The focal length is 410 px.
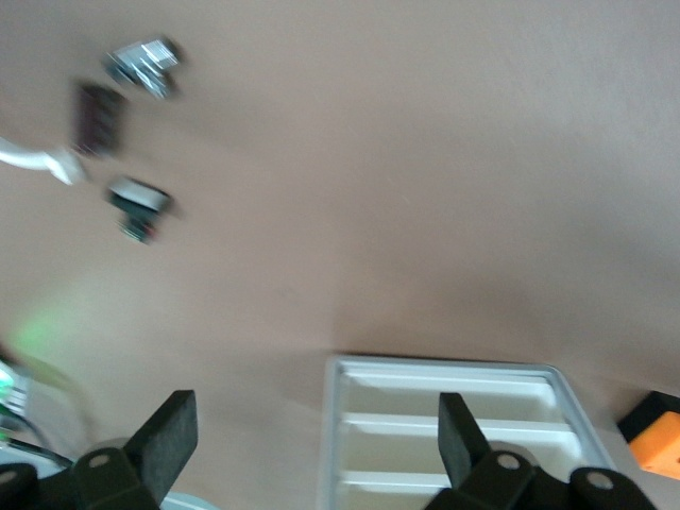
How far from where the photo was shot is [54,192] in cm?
43.1

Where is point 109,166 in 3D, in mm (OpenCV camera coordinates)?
(-234, -94, 410)

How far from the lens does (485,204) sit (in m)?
0.41

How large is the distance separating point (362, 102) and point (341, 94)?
0.066 feet

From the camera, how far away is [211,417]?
23.92 inches

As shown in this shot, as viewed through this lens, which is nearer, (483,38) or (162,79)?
(483,38)

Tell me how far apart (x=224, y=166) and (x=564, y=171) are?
32.5 centimetres

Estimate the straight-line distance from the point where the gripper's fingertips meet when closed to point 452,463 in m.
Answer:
0.06

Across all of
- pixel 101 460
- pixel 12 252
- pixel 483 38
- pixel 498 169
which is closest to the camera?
pixel 101 460

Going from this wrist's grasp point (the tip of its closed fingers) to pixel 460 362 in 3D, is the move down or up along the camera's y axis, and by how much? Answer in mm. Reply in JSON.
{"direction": "down", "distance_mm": 67}

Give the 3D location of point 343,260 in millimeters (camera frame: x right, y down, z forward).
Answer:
(0, 1, 452)

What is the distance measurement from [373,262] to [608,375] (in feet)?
1.12

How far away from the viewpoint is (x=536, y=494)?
98 mm

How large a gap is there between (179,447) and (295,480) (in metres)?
0.62

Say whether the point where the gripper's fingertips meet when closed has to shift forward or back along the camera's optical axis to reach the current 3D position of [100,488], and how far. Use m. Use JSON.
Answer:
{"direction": "back", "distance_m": 0.072}

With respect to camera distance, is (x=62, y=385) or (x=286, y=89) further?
(x=62, y=385)

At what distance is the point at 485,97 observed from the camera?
355 millimetres

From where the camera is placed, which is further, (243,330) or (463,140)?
(243,330)

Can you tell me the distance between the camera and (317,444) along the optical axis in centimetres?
62.5

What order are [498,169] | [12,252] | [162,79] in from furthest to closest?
[12,252]
[498,169]
[162,79]

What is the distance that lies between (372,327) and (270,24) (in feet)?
1.09

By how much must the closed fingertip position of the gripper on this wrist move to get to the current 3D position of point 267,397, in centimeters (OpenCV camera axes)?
(-9.7, 13.2, 41.3)

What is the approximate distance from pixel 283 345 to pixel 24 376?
0.39 m

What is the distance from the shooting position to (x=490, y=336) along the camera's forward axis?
49.5cm

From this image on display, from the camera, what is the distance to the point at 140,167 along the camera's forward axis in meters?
0.41

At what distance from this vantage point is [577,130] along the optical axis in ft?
1.19

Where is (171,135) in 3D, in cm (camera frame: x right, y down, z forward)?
(-16.3, -11.8, 39.0)
